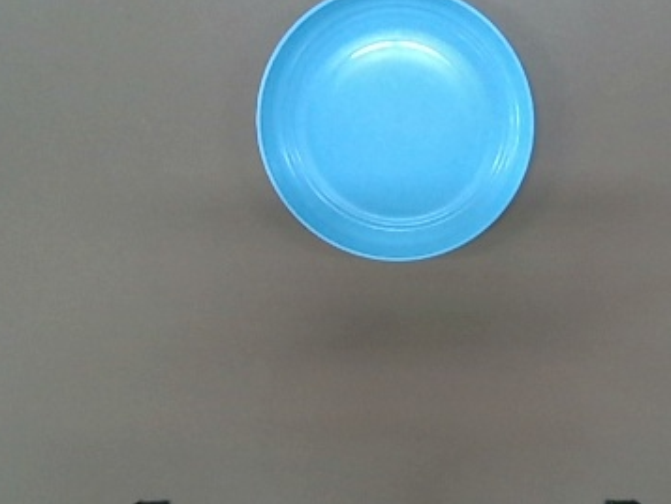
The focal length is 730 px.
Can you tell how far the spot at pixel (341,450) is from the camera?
about 62.4 cm
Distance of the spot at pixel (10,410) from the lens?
about 66.0 cm
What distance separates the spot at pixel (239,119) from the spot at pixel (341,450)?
about 28.6 cm
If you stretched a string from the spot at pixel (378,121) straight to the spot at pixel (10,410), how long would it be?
about 40.2 cm
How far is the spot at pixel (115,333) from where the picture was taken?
about 62.5 cm
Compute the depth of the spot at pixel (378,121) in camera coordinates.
about 53.5 cm
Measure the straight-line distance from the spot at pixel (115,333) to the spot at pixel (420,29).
about 34.6 cm
